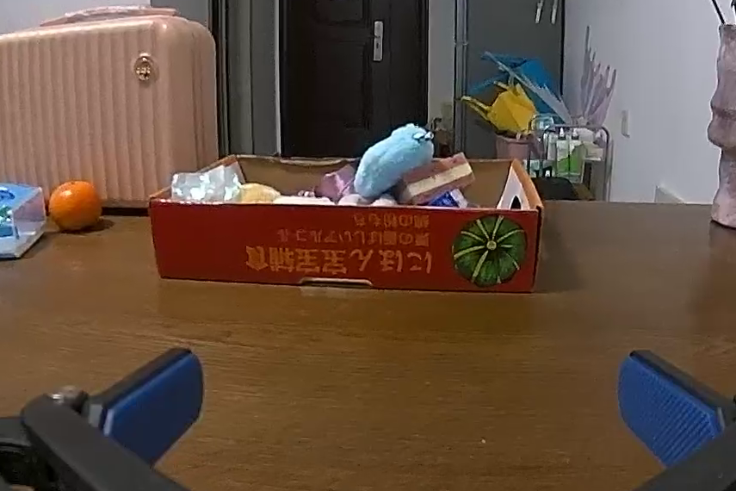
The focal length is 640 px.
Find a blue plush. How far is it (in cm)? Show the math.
Location: (409, 147)
Endpoints: (353, 187), (431, 132)
Size in the image = √((431 − 353)² + (187 − 132)²) = 95 px
Physical size ≈ 8.8 cm
Distance = focal length × physical size / size in the image = 640 × 8.8 / 95 = 59.3 cm
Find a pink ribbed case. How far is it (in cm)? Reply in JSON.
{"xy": [102, 97], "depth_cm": 69.1}
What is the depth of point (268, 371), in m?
0.38
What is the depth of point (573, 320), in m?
0.46
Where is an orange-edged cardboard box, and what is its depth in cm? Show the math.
Location: (485, 249)
Endpoints: (151, 226), (541, 226)
Size in the image = 541 − 151 = 390 px
Physical size ≈ 32.3 cm
Distance = focal length × physical size / size in the image = 640 × 32.3 / 390 = 53.0 cm
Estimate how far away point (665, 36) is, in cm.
160.6
